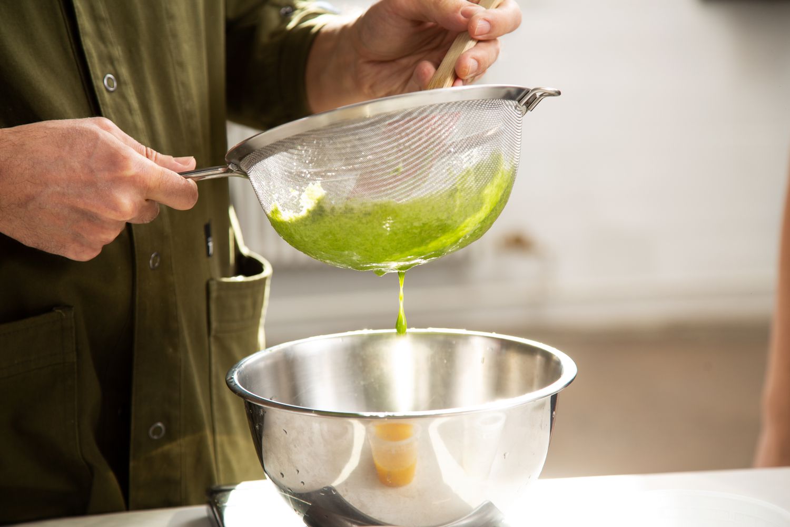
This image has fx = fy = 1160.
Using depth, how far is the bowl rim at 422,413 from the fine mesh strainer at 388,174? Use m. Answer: 0.199 m
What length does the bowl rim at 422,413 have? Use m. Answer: 0.221 m
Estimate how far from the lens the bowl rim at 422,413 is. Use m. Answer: 0.697 m
